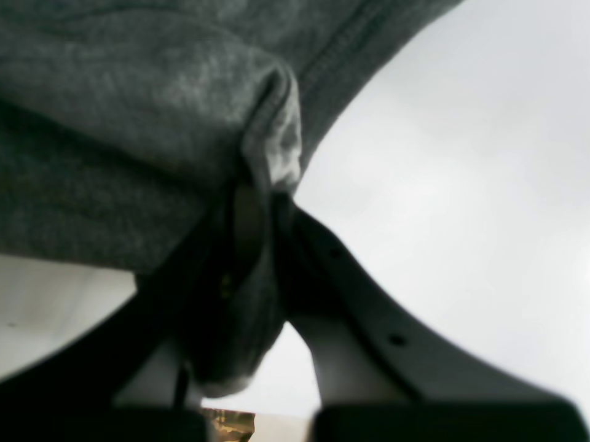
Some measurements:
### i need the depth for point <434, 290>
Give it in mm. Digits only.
183

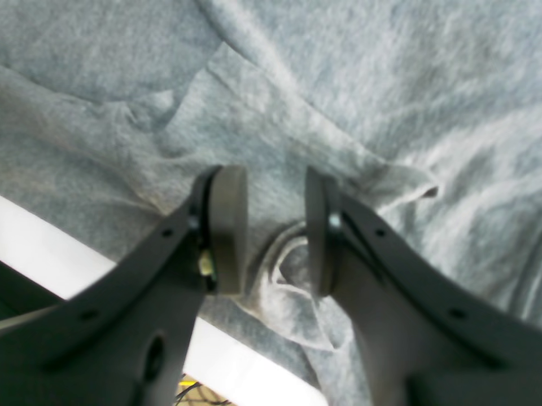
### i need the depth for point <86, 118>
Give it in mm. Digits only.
217

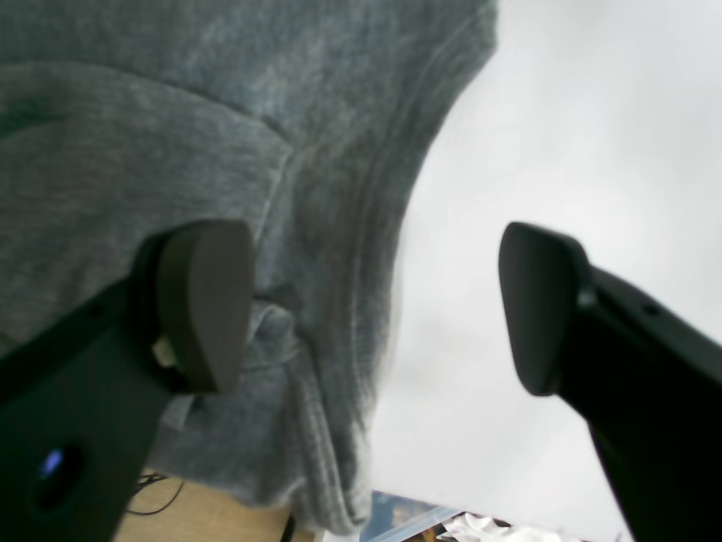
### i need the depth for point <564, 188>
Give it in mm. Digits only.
164

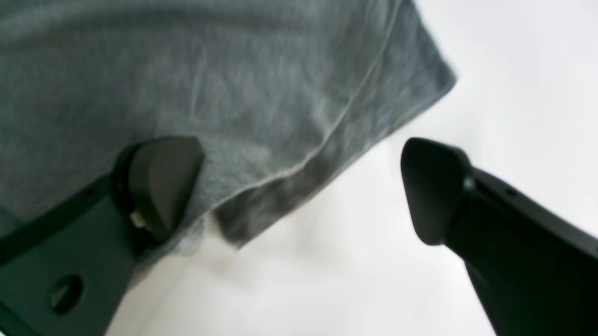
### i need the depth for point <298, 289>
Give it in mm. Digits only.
167

